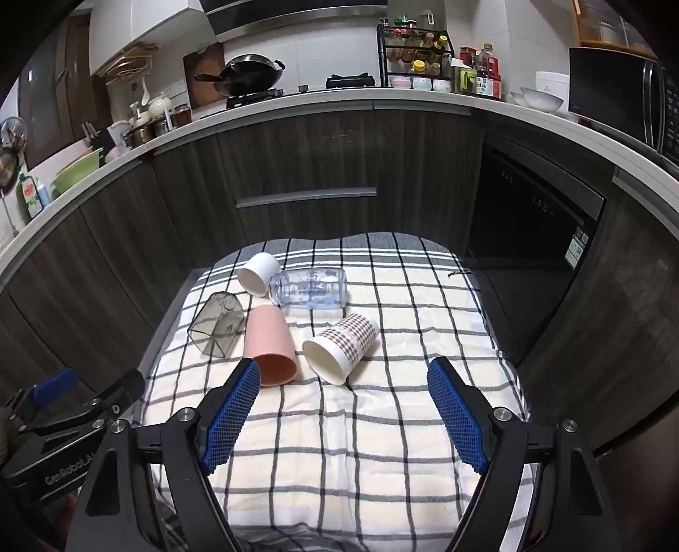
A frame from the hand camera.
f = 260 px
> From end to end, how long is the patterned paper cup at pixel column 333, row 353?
10.4 cm.
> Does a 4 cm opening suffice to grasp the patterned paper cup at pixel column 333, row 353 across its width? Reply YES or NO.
NO.
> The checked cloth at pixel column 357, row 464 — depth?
25.8 cm.
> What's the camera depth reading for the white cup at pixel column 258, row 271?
44.8 cm.
